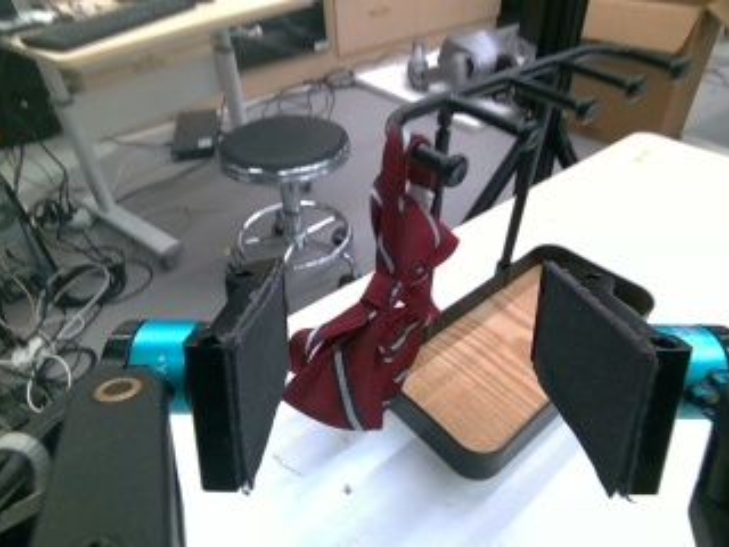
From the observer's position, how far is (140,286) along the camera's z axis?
146.9 centimetres

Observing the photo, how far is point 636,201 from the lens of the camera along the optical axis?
0.51 meters

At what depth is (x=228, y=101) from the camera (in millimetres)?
1842

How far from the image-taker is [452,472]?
294mm

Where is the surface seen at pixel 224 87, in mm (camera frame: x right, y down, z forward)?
(-513, -681, 1807)

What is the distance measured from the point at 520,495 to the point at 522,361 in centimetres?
9.4

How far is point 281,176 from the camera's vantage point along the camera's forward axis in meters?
1.09

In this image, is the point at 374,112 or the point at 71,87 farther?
the point at 374,112

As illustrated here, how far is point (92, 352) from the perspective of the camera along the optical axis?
4.164 feet

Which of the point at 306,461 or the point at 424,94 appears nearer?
the point at 306,461

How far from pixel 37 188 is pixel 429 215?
2147 mm

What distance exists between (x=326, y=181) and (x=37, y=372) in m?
1.14

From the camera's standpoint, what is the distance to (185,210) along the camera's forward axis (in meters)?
1.78

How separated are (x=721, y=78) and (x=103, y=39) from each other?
9.627ft

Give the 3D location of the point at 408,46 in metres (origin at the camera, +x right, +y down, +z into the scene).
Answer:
(0.278, -1.412, 3.070)

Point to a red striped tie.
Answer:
[377,308]

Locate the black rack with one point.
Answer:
[520, 112]

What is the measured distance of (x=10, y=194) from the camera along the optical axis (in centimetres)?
128.5

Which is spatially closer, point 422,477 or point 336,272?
point 422,477
